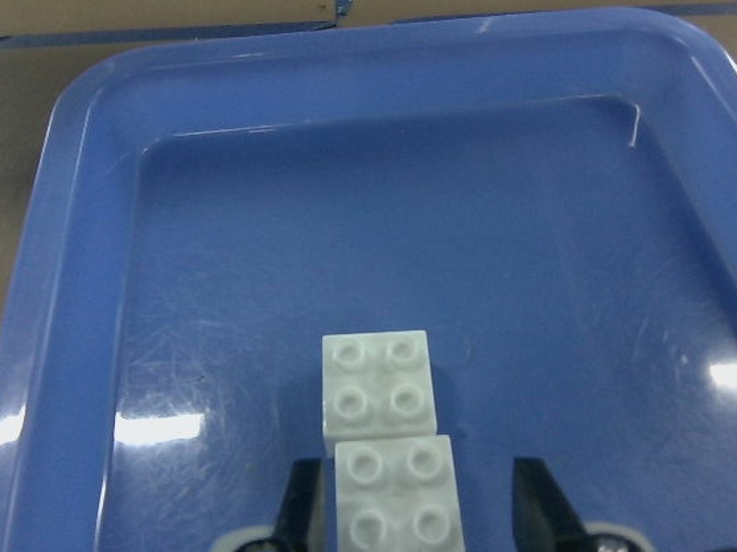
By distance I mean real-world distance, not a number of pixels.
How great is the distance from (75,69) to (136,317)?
0.497ft

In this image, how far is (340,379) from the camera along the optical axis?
0.594 feet

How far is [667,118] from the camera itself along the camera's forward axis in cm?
25.6

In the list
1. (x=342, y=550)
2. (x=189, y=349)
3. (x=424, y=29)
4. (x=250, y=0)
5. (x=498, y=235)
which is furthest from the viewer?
(x=250, y=0)

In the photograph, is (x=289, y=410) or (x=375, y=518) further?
(x=289, y=410)

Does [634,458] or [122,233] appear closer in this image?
[634,458]

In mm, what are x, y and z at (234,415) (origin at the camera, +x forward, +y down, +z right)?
(196, 44, -43)

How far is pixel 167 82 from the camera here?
25.2cm

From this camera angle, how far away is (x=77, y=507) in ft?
0.574

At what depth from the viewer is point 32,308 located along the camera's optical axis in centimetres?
18.5

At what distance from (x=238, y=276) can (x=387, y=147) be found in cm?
8.6

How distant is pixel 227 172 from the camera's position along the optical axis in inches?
10.01

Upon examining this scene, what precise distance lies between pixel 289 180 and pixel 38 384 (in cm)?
12.1

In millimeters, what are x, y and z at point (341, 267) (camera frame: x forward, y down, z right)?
(227, -3, -10)

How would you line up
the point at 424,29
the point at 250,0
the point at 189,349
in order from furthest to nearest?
the point at 250,0
the point at 424,29
the point at 189,349

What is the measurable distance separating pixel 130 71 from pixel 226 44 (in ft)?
0.131

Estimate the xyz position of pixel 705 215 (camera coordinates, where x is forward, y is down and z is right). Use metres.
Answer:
(0.234, -0.023, 0.129)

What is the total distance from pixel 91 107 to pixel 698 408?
0.786ft

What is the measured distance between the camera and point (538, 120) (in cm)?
26.9

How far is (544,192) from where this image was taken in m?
0.245

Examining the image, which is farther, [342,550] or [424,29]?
[424,29]

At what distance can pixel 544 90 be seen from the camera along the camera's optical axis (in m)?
0.273
